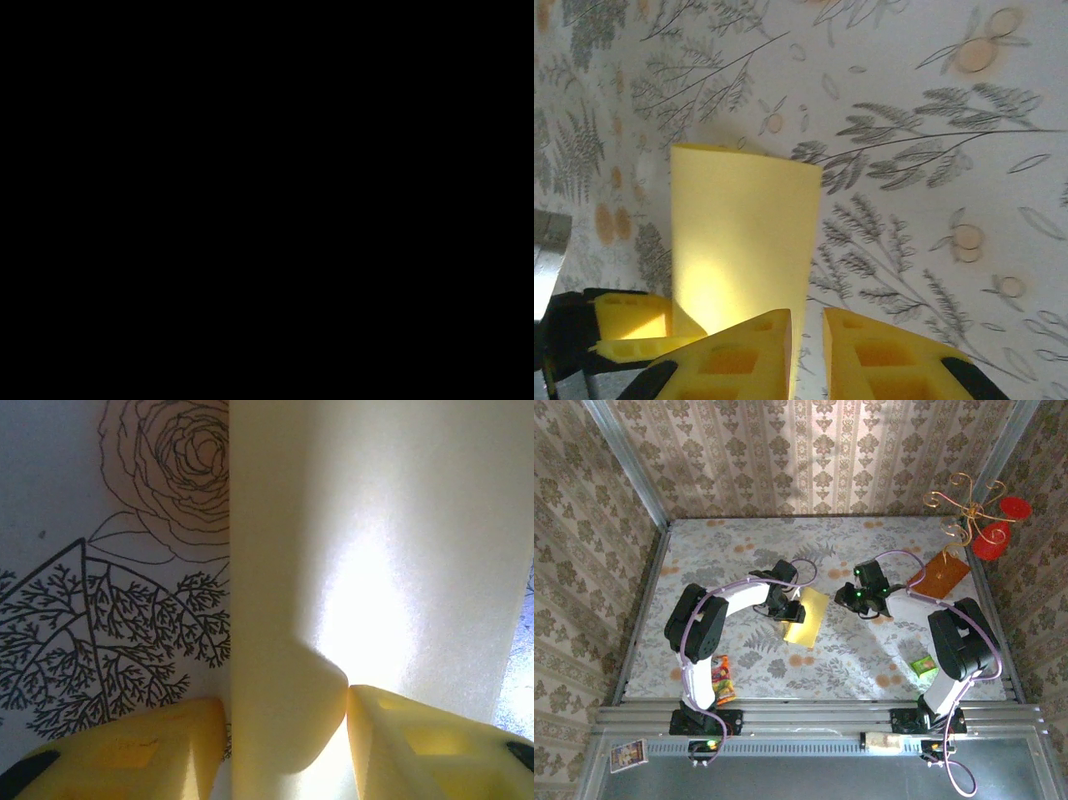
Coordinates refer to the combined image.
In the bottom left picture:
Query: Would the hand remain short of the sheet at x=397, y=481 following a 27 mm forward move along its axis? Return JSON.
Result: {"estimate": false}
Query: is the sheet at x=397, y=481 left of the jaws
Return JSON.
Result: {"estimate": false}
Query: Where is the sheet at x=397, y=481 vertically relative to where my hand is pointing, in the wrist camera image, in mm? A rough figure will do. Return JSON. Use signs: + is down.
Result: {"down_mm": -53}
